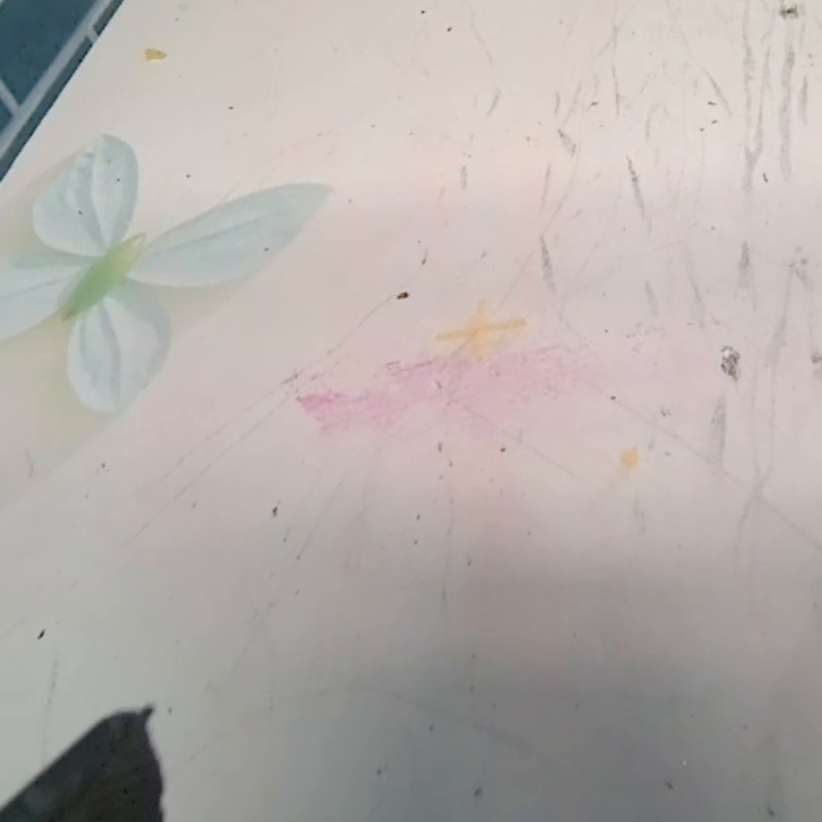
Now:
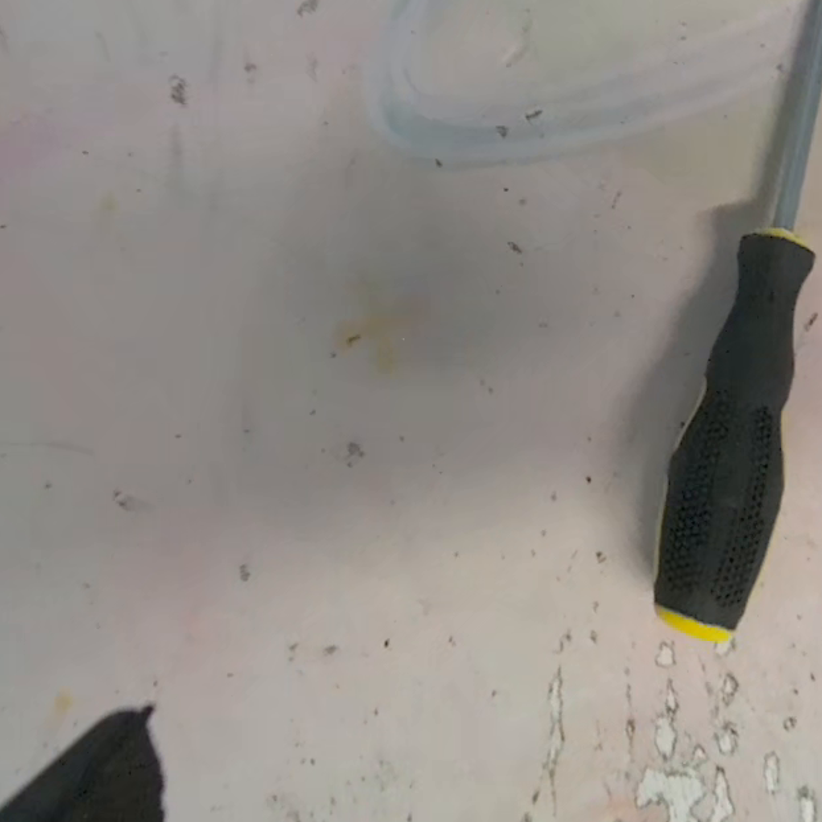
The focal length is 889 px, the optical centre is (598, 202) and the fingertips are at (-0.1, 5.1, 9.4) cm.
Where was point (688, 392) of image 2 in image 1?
out of view
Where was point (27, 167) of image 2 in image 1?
[545, 395]
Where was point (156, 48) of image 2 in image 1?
[711, 315]
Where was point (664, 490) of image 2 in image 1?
out of view
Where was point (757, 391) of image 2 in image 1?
out of view
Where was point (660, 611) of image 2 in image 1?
out of view
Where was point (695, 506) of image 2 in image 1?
out of view
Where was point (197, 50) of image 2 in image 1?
[757, 328]
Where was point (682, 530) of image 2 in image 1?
out of view
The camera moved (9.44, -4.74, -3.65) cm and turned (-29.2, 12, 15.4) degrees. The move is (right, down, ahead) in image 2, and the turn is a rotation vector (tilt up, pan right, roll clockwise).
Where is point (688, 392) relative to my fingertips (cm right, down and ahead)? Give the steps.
Same point in image 1: out of view, so can't triangulate
Depth ~ 21.1 cm
Right of the camera ~ 2.1 cm
Down from the camera ~ 4.2 cm
Offset = (right, down, depth) - fingertips = (2.1, 4.2, 21.1) - (-0.1, 5.1, 9.4) = (2.2, -0.9, 11.7) cm
Between the fingers? no
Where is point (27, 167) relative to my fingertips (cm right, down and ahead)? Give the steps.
Same point in image 1: (545, 395)
Lens distortion: small
Corrected for the turn = (545, 395) rotated by (29.2, -12, -15.4) degrees = (341, -31)
Shift in x = 341 - 27 = 314 px
Pixels from centre = 341 - 598 = -257 px
Depth = (focal length * move right - pixels from centre * move ahead) / shift = (889 * 9.44 - (-257) * (-3.65)) / 314 = (8392.16 - 938.05) / 314 = 7454.11 / 314 = 23.7 cm
Right of the camera = (x - centre x) * depth / focal length = (27 - 598) * 23.7 / 889 = -15.2 cm
Down from the camera = (y - centre y) * depth / focal length = (167 - 202) * 23.7 / 889 = -0.9 cm
Offset = (right, down, depth) - fingertips = (-15.2, -0.9, 23.7) - (-0.1, 5.1, 9.4) = (-15.1, -6.0, 14.3) cm
Between the fingers? no
